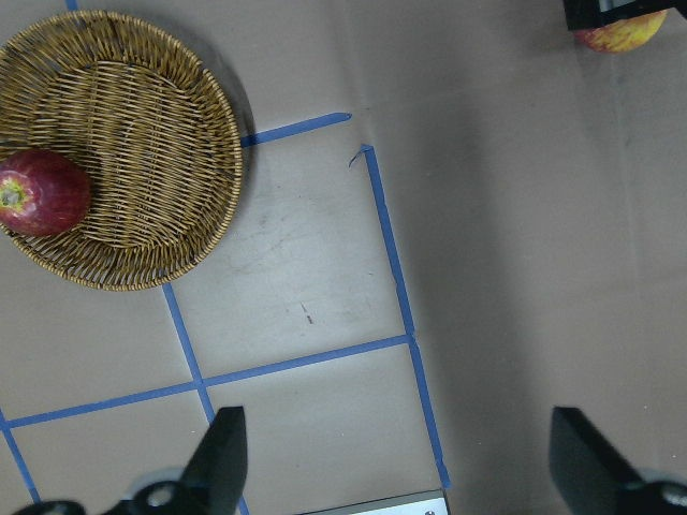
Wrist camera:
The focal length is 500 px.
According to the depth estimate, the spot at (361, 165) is 497 millimeters from the camera.
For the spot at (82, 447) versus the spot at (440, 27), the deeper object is the spot at (82, 447).
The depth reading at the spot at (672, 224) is 505 millimeters.
